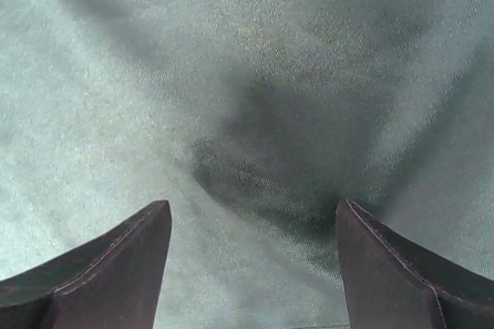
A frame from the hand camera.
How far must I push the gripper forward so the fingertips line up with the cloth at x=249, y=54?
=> 0.038m
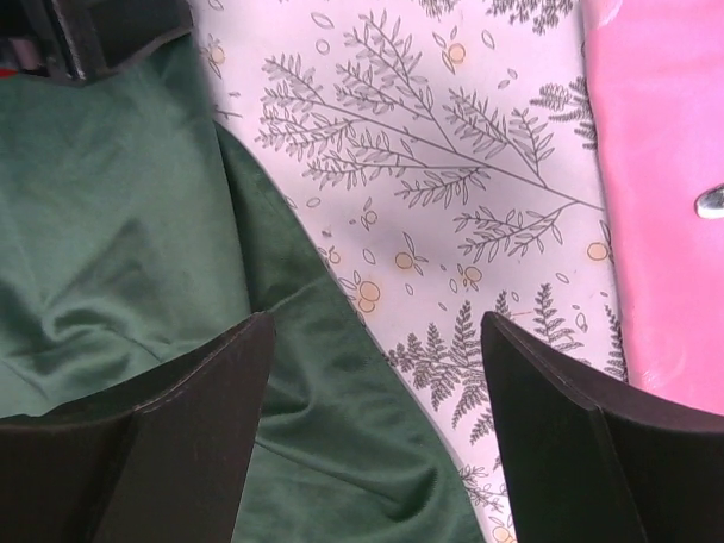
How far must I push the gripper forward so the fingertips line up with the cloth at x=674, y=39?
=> 0.098m
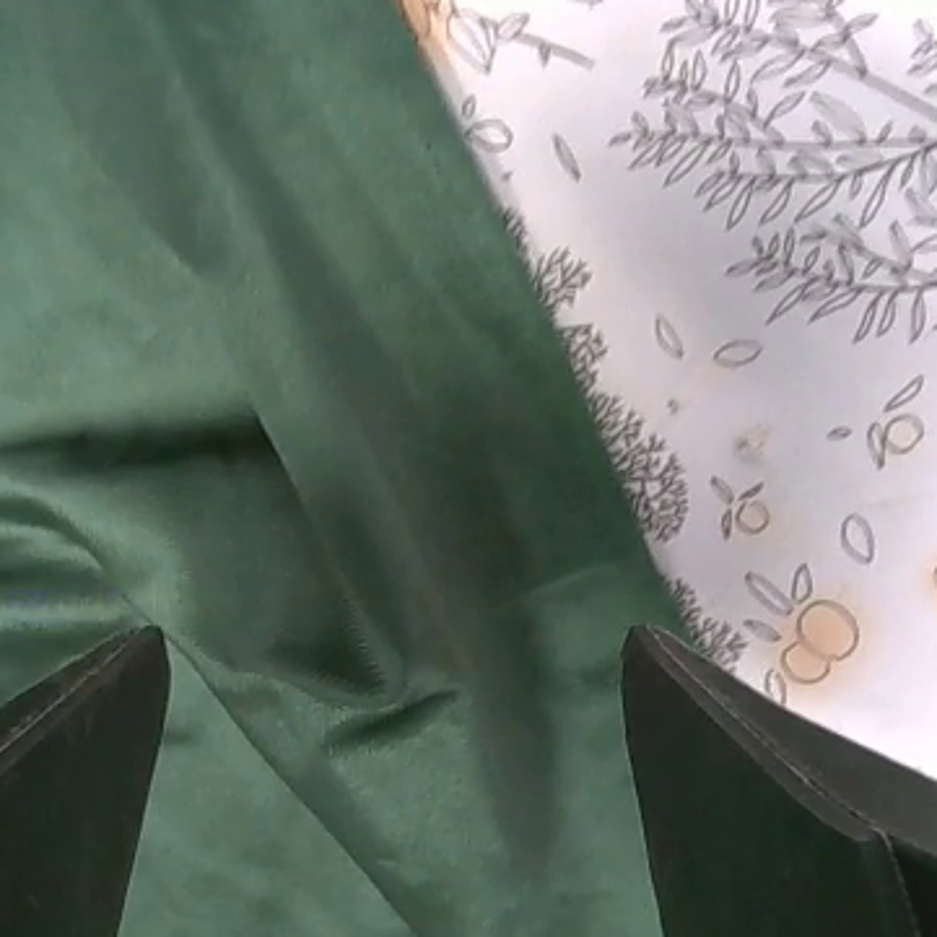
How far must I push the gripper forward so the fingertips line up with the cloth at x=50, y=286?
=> 0.109m
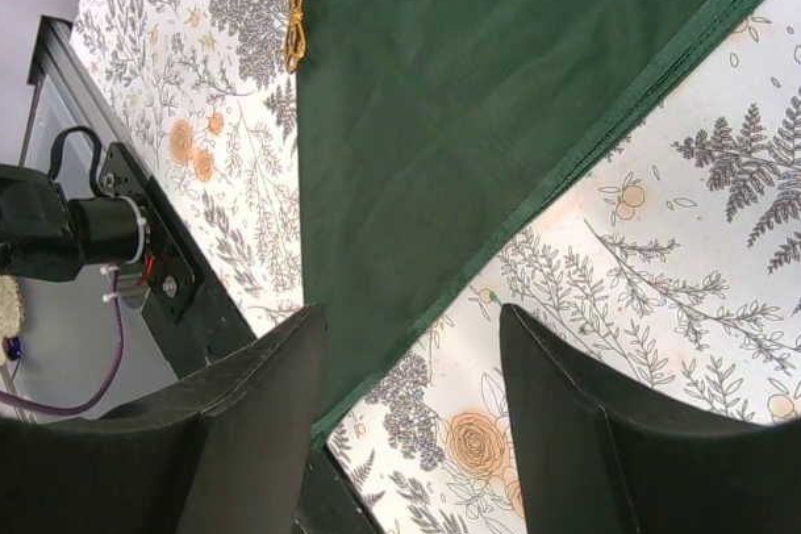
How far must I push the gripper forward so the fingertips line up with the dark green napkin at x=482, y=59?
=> 0.175m
